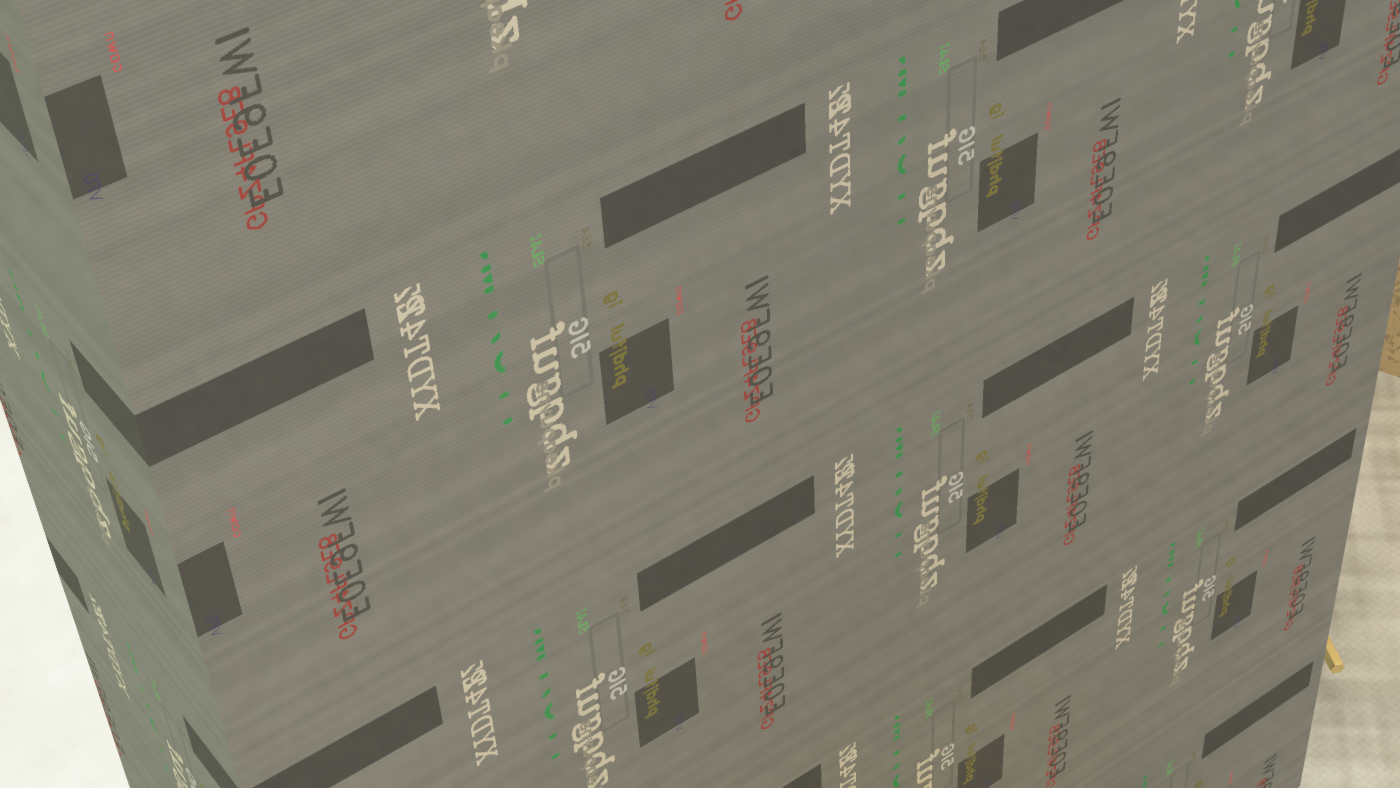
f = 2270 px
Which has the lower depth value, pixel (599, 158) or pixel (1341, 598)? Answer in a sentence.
Between pixel (599, 158) and pixel (1341, 598), the one closer to the camera is pixel (599, 158).

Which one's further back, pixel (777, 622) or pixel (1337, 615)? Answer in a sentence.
Of pixel (777, 622) and pixel (1337, 615), the camera is farther from pixel (1337, 615).

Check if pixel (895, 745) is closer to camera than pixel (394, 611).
no

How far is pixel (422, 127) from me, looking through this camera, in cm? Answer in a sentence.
The depth of pixel (422, 127) is 23.4 cm.

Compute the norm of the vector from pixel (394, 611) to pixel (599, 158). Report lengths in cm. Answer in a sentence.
The Euclidean distance from pixel (394, 611) to pixel (599, 158) measures 6.0 cm.

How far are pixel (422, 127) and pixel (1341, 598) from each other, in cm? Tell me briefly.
Straight-line distance, pixel (422, 127) to pixel (1341, 598): 32.5 cm.

